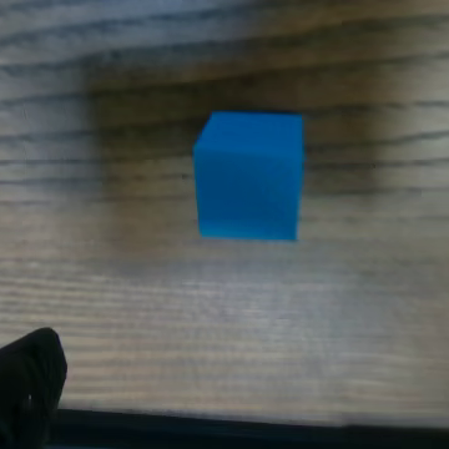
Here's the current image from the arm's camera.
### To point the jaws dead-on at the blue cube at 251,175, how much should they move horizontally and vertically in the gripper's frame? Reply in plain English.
Aligning the claw with the blue cube at 251,175 in the end effector's frame takes 0.003 m to the left and 0.039 m up.

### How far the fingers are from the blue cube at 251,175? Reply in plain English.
Right now, the blue cube at 251,175 is 0.043 m from the gripper tips.

